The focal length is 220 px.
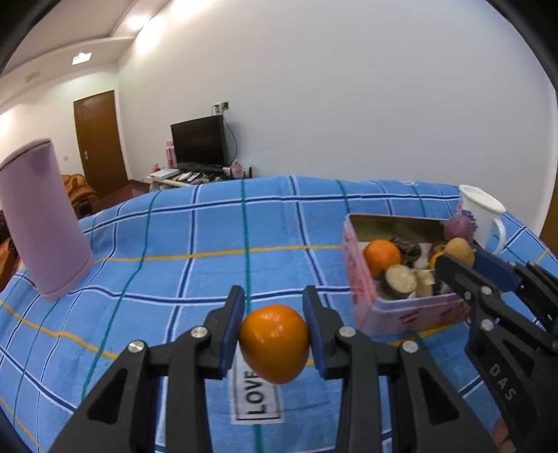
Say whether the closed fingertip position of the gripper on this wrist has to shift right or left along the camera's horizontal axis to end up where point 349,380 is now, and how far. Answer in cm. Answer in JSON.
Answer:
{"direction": "right", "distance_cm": 2.5}

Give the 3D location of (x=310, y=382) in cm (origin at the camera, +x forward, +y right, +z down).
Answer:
(13.3, 2.8, 10.9)

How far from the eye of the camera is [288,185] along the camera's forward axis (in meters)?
0.327

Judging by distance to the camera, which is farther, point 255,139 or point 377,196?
point 255,139

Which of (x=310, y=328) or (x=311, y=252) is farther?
(x=311, y=252)

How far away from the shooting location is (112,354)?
141mm

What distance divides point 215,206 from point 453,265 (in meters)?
0.298

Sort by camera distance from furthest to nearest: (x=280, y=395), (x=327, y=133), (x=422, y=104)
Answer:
(x=327, y=133), (x=422, y=104), (x=280, y=395)

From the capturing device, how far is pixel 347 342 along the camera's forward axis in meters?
0.070

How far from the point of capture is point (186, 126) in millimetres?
1654

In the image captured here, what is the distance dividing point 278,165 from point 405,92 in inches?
40.67

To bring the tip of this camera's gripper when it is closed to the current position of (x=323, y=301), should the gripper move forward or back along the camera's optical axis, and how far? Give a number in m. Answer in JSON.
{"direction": "forward", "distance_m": 0.072}

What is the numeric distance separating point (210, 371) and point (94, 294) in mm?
240

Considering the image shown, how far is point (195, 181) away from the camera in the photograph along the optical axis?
5.455ft

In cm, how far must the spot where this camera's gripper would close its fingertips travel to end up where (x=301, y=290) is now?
9.5

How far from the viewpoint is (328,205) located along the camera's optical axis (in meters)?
0.312

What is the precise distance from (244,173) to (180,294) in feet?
4.152

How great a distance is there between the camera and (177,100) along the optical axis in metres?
1.788

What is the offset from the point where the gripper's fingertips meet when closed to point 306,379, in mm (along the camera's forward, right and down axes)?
(6, 25, 73)

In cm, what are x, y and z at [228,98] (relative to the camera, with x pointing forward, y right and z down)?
(144.9, -36.4, -115.4)

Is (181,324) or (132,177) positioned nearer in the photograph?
(181,324)

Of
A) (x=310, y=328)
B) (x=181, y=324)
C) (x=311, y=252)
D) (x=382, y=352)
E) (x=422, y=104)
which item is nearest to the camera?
(x=382, y=352)

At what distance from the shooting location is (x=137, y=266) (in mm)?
254

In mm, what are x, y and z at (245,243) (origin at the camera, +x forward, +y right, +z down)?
(285, -38, 7)

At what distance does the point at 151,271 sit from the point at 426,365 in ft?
0.958

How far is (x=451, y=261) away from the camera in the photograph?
0.099m

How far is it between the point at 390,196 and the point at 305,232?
16.4cm
